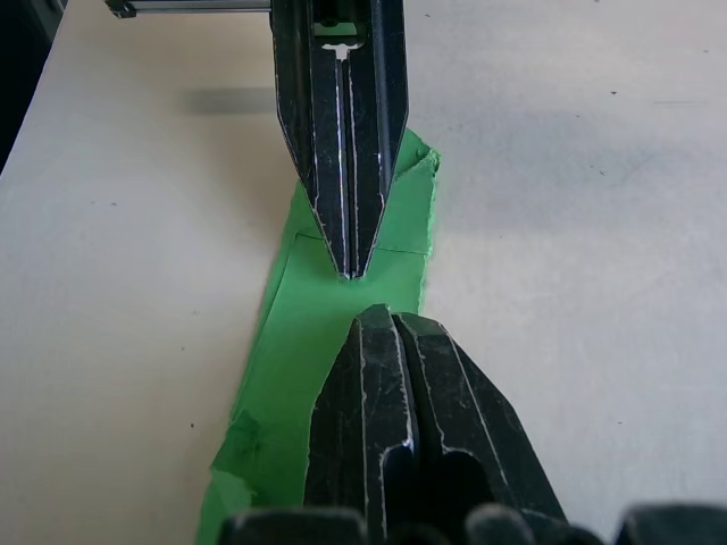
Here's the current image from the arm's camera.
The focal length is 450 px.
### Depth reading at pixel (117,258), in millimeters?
112 mm

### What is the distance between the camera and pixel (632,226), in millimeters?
121 mm

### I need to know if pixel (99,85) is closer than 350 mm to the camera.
Yes

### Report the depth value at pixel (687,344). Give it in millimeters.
103 mm

